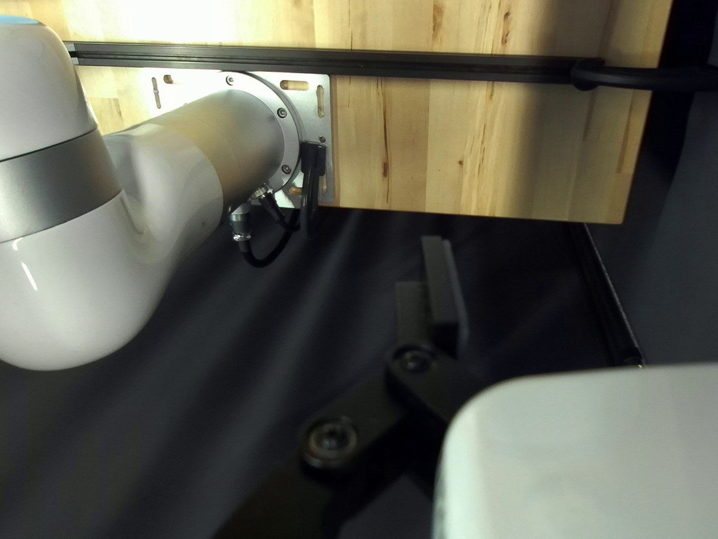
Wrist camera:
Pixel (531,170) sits 49.5 centimetres from the camera.
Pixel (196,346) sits 69.0 centimetres from the camera.
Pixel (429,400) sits 9.4 centimetres from the camera.
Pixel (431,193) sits 52.6 centimetres from the camera.
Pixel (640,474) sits 6.3 centimetres from the camera.
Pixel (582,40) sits 43.5 centimetres from the camera.
